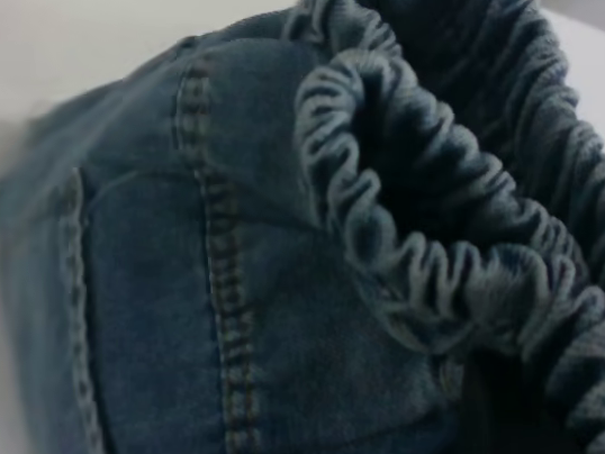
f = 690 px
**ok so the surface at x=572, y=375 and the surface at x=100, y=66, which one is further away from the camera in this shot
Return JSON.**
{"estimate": "surface at x=100, y=66"}

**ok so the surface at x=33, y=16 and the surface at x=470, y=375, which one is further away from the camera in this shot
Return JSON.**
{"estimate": "surface at x=33, y=16"}

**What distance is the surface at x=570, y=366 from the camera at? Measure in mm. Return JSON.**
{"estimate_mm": 117}

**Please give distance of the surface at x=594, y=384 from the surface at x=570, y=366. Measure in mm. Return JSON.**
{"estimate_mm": 6}

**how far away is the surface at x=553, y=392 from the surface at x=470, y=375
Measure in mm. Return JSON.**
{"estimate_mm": 14}

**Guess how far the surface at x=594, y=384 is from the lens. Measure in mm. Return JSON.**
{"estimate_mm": 112}

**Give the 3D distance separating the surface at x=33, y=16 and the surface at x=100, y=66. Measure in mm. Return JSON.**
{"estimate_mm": 40}

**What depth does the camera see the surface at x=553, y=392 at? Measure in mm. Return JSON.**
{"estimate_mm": 118}

